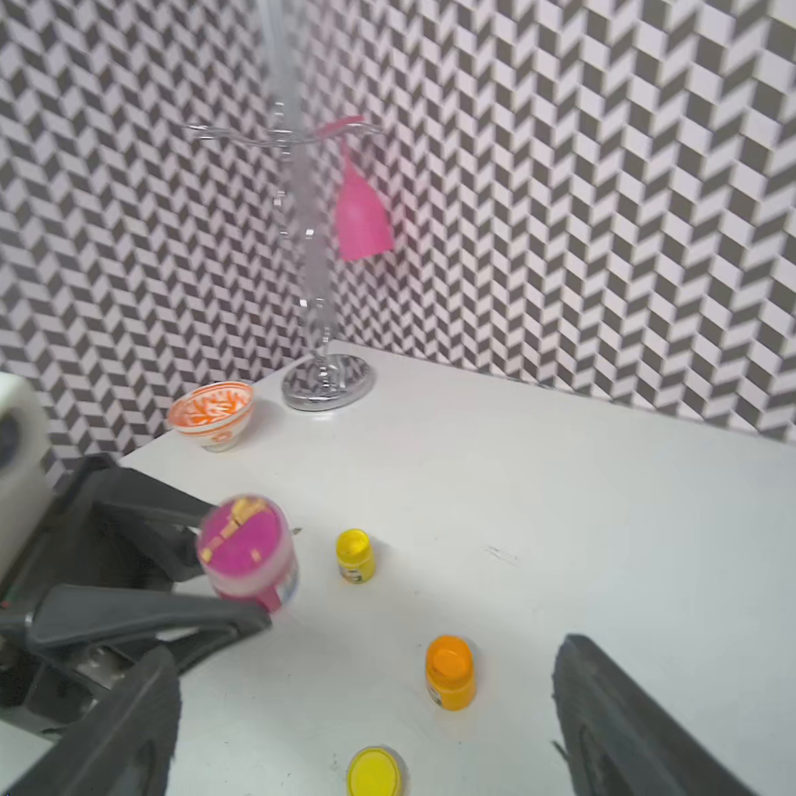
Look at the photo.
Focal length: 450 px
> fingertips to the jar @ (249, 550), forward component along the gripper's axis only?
6.1cm
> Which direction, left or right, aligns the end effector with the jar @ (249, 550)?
left
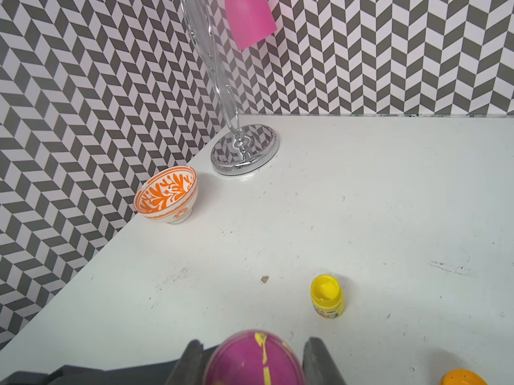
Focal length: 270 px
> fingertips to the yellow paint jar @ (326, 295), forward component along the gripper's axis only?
15.3cm
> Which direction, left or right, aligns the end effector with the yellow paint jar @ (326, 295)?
right
